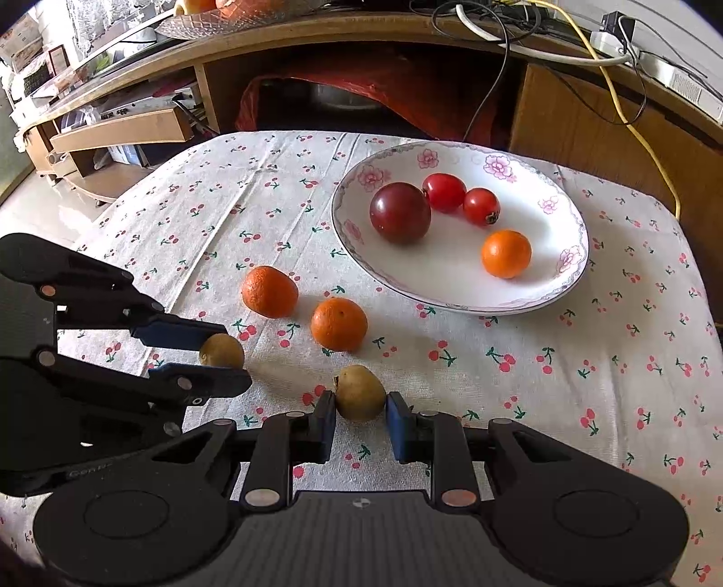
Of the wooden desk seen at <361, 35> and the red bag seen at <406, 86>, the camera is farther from the red bag.
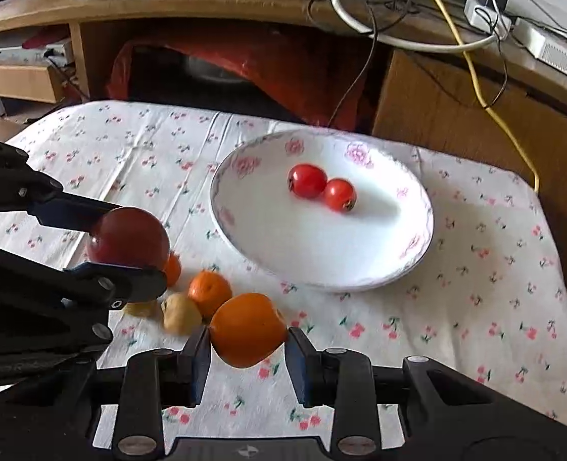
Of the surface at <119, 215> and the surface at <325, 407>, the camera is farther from the surface at <325, 407>.
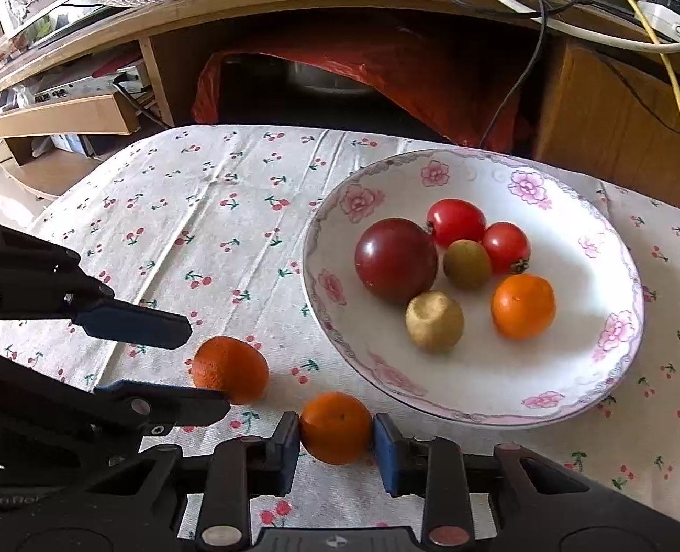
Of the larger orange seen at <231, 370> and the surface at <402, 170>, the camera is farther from the surface at <402, 170>.
